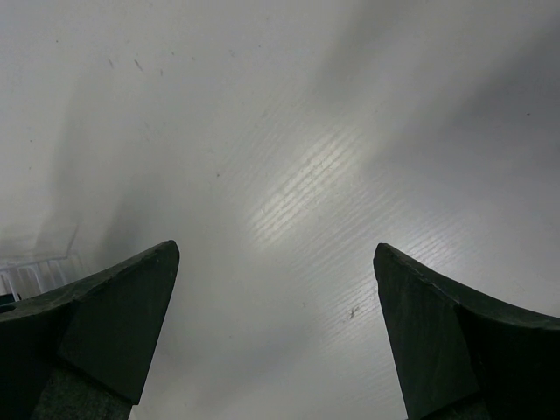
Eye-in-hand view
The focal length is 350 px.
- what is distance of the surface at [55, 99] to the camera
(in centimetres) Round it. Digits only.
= 36
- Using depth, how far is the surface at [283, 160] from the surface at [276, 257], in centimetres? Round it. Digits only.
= 8
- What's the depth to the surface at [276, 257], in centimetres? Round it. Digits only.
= 29
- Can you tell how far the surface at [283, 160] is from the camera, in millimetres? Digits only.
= 257
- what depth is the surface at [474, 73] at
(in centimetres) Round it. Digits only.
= 19
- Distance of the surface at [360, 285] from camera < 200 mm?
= Nope.
